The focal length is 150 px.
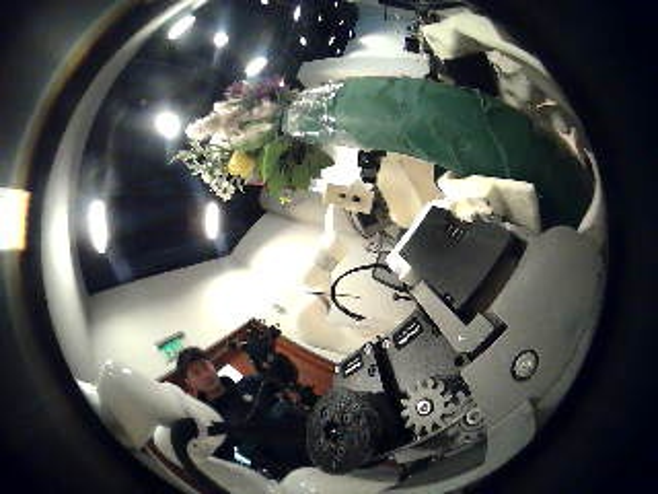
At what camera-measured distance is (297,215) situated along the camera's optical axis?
2.883 m

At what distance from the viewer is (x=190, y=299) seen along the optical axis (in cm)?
168.1

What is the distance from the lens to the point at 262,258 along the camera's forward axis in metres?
2.591

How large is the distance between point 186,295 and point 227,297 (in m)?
0.637

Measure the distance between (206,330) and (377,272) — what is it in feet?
7.443

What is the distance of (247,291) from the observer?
2090 mm

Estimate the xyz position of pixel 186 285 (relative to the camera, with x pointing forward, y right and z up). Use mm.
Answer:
(1847, -2074, -628)

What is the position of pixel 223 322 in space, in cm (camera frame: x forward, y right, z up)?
(161.9, -124.4, -97.6)

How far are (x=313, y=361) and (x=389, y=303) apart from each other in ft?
4.480

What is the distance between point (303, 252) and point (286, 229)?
670mm

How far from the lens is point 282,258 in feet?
8.421

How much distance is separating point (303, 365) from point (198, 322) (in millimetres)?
1367

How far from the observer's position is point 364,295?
227.8 centimetres

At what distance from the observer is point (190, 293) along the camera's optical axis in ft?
5.782

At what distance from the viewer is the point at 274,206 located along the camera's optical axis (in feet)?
10.046

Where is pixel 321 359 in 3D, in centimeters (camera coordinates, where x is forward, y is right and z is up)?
(147.3, -1.6, -125.7)

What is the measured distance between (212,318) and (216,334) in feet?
0.821

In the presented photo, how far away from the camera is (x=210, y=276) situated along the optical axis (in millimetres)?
2128
